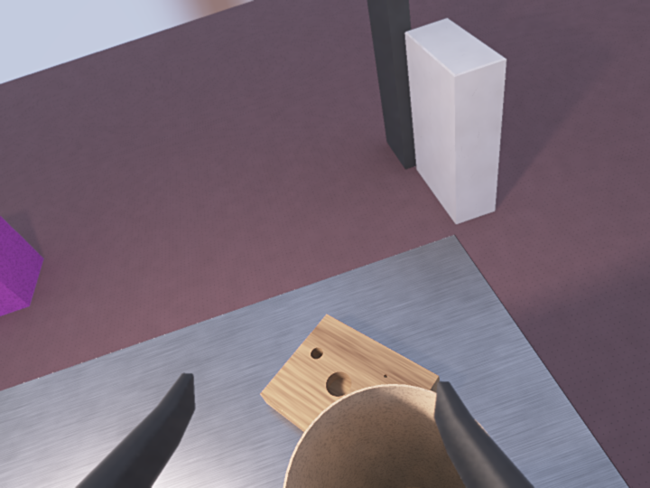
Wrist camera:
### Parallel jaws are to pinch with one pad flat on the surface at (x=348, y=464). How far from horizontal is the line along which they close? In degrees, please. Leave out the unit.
0

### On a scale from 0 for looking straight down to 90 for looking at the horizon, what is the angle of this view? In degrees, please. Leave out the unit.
45

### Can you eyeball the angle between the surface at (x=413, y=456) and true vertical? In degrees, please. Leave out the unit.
1

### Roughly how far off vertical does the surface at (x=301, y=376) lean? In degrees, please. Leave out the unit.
90

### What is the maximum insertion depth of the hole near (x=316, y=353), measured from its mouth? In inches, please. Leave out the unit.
0.6

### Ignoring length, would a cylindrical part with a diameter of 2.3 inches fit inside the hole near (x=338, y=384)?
Nope.

